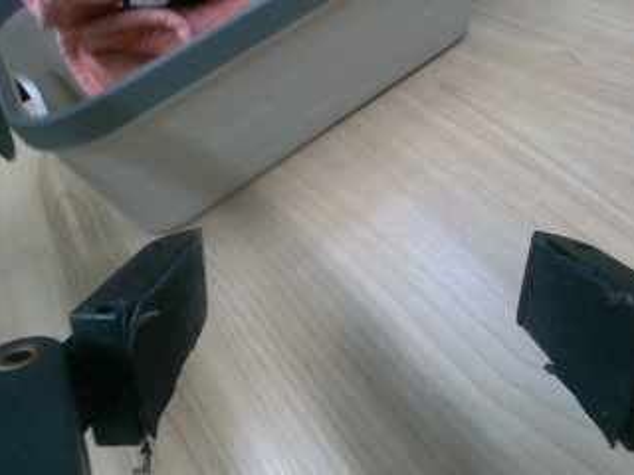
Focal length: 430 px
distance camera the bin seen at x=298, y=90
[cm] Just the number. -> 22.1
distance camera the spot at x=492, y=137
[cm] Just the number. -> 22.3
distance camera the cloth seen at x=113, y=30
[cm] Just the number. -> 21.9
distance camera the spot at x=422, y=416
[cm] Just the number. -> 15.6
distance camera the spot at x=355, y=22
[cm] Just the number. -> 21.4
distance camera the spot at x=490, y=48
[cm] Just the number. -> 26.4
